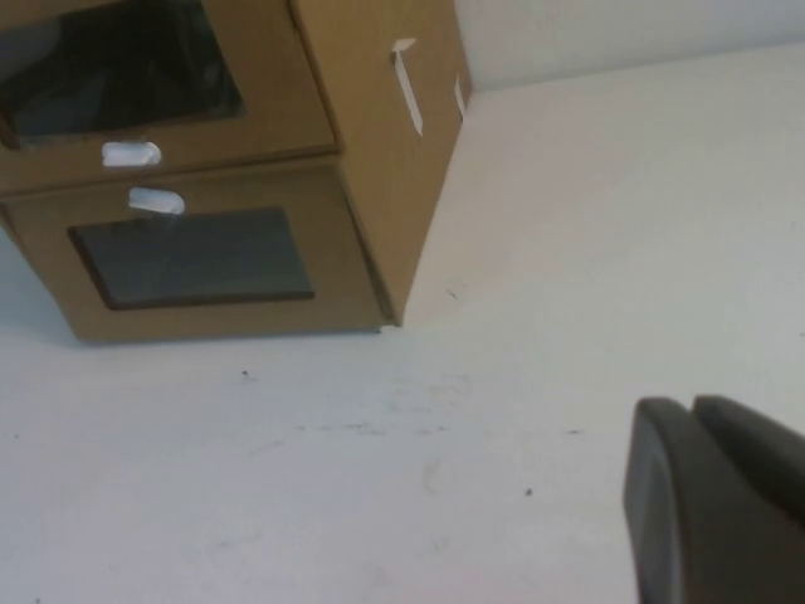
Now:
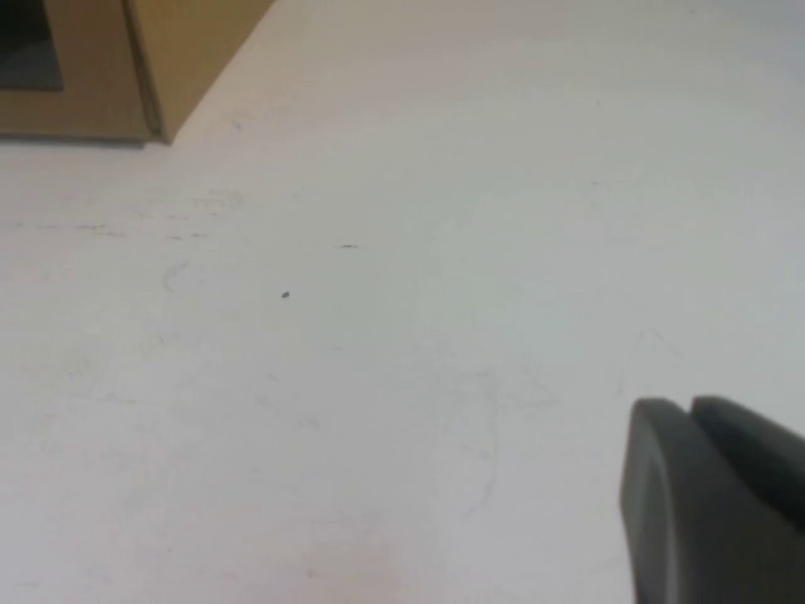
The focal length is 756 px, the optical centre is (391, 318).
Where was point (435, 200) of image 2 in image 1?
[648, 371]
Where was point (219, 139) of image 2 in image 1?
[440, 314]
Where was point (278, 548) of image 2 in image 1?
out of view
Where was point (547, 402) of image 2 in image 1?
out of view
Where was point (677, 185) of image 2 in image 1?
out of view
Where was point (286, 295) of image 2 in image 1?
[528, 492]
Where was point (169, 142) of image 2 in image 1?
[400, 324]
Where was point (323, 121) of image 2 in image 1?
[528, 282]
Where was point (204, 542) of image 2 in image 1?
out of view
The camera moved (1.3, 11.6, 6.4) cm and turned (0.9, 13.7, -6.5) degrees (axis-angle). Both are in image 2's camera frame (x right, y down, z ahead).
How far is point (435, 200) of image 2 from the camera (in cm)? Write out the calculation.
Same point in image 1: (648, 371)
Lens distortion: small
With the camera's turn undone = (648, 371) rotated by (-0.9, -13.7, 6.5) degrees = (451, 398)
Shift in y = 398 - 200 = 198 px
Pixels from centre = 398 - 318 = 80 px
Depth = (focal length * move down - pixels from centre * move ahead) / shift = (756 * 11.6 - 80 * 6.4) / 198 = (8769.6 - 512) / 198 = 8257.6 / 198 = 41.7 cm
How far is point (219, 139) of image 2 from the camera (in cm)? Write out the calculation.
Same point in image 1: (440, 314)
Lens distortion: small
With the camera's turn undone = (440, 314) rotated by (-0.9, -13.7, 6.5) degrees = (258, 321)
Shift in y = 321 - 139 = 182 px
Pixels from centre = 321 - 318 = 3 px
Depth = (focal length * move down - pixels from centre * move ahead) / shift = (756 * 11.6 - 3 * 6.4) / 182 = (8769.6 - 19.2) / 182 = 8750.4 / 182 = 48.1 cm
